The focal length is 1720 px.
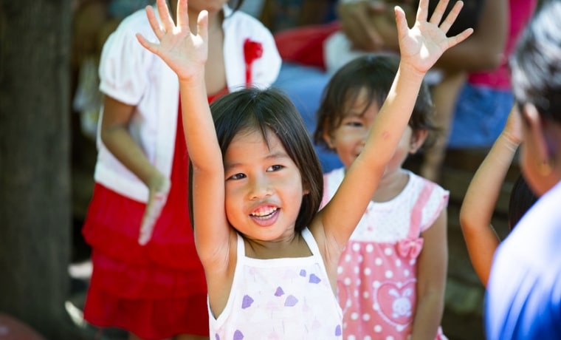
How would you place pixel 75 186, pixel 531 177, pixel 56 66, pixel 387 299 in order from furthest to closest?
pixel 75 186 → pixel 56 66 → pixel 387 299 → pixel 531 177

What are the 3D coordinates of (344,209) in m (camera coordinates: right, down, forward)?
(0.14, 0.09, 3.84)

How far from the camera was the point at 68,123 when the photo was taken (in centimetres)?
750

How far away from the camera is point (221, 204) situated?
368 cm

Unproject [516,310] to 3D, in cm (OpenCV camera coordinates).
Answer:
(37, 22, 268)

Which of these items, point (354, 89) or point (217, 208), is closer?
point (217, 208)

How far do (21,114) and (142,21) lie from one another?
2.24 m

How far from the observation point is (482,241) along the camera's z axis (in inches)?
144

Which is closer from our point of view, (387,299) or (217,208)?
(217,208)

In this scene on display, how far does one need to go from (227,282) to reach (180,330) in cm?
156

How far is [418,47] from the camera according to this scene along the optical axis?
11.8 ft

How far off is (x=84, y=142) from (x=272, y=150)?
25.6ft

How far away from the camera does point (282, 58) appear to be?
852 centimetres

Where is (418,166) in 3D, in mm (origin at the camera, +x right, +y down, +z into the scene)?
(637, -15, 7945)

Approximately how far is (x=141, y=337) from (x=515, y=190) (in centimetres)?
185

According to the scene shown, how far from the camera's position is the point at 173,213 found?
17.0 ft

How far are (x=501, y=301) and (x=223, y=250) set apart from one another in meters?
1.11

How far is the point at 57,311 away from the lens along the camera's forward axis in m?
7.50

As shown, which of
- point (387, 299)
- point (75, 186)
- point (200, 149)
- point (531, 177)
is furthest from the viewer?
point (75, 186)

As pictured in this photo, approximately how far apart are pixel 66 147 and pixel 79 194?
348 centimetres

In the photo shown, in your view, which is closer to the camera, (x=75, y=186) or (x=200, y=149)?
(x=200, y=149)

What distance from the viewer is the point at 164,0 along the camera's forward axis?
345 centimetres

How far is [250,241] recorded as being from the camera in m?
3.93
